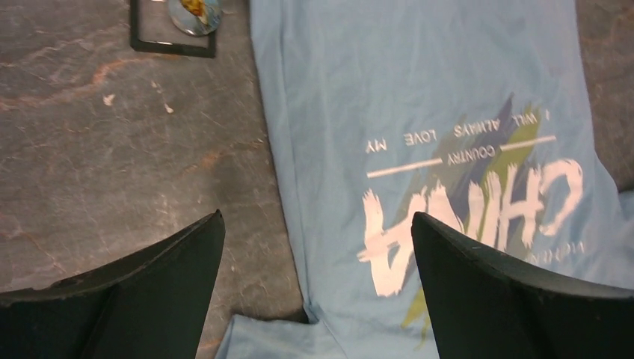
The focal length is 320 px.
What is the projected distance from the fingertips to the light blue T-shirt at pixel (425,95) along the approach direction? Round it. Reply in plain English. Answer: 23 centimeters or so.
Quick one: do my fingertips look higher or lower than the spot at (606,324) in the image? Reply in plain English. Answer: The fingertips are higher in the image.
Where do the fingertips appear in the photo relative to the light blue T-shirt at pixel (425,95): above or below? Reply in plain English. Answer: The fingertips appear below the light blue T-shirt at pixel (425,95) in the photo.
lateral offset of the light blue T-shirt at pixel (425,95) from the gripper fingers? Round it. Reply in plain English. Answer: 12 centimeters right.
